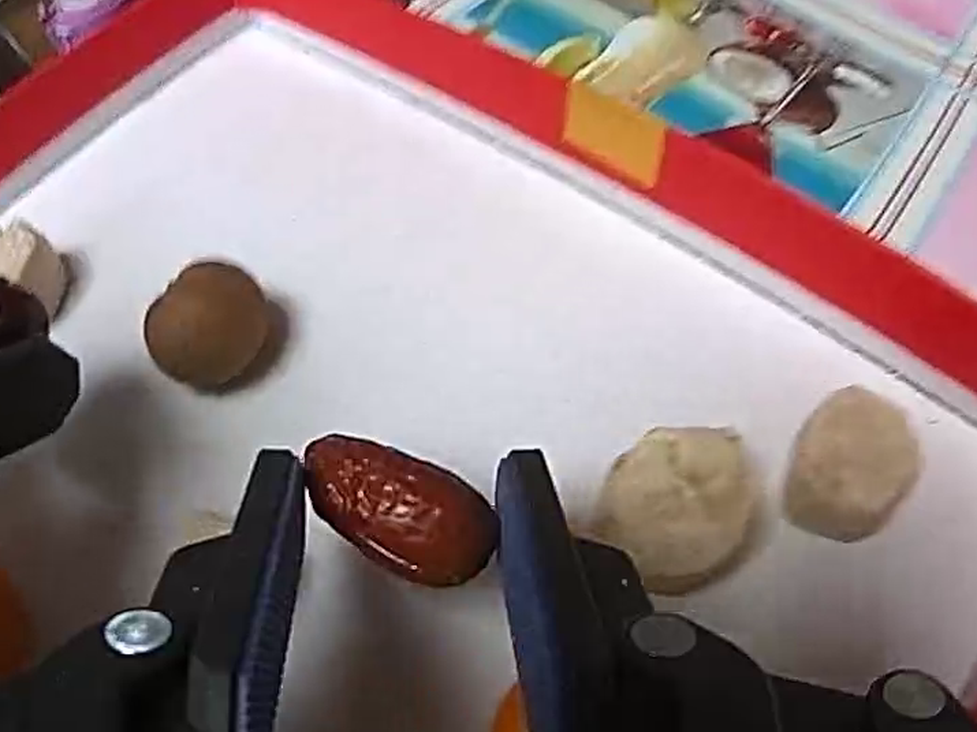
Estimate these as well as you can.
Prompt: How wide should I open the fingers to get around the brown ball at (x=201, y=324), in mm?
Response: 22 mm

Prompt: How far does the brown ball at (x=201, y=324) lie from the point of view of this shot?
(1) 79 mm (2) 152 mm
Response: 2

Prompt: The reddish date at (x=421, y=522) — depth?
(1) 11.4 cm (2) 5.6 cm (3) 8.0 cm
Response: 1

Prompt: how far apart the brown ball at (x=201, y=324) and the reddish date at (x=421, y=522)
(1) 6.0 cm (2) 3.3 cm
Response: 1

